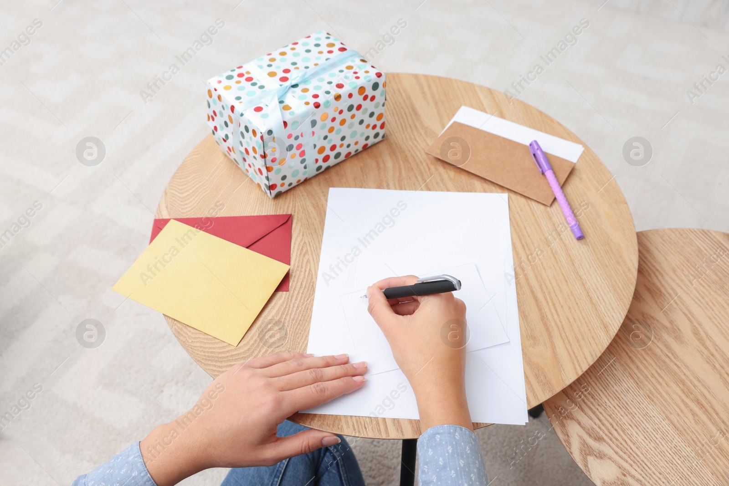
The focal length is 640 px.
> Let me know the depth of the yellow envelope at pixel 202,280. Reply in plain English.
0.697 metres from the camera.
> Let me know the depth of pixel 523,290. Reply in plain English.
0.685 metres from the camera.
> Let me know the depth of the white card in envelope at pixel 474,320. Reply in plain English.
0.665 metres from the camera.
